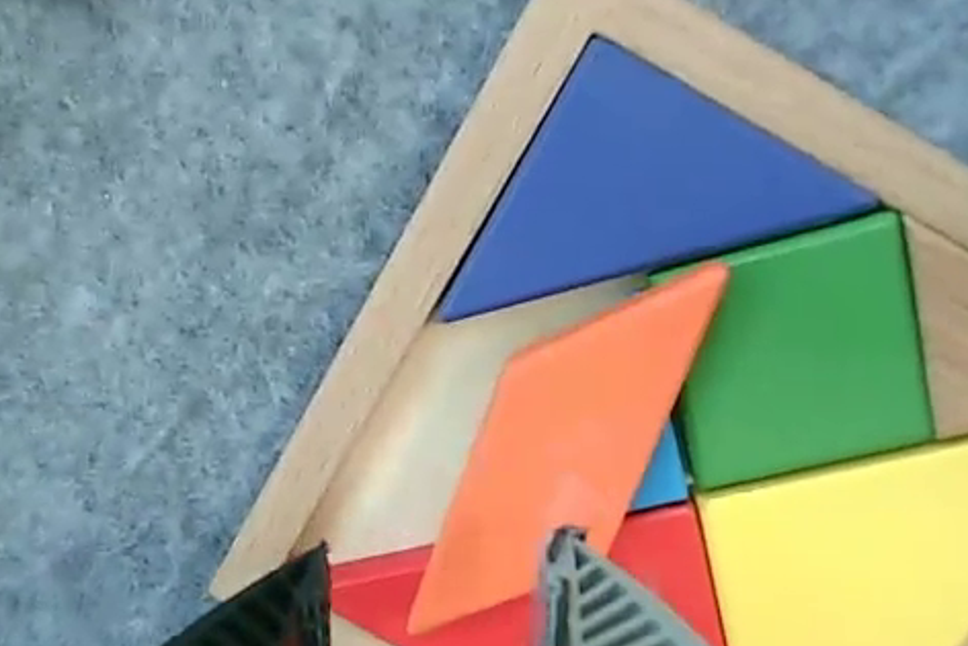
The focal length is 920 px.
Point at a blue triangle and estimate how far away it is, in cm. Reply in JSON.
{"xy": [651, 163], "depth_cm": 13.7}
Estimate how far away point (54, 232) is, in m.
0.16
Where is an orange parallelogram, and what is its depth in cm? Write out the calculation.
Pixel: (567, 439)
Opposite edges: (486, 415), (640, 483)
Size in the image = sqrt((640 - 486)^2 + (483 - 415)^2) = 168 px
Real size ≈ 2.6 cm
Depth = focal length * real size / size in the image = 920 * 2.6 / 168 = 14.2 cm
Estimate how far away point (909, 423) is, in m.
0.14
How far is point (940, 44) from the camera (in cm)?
13.5
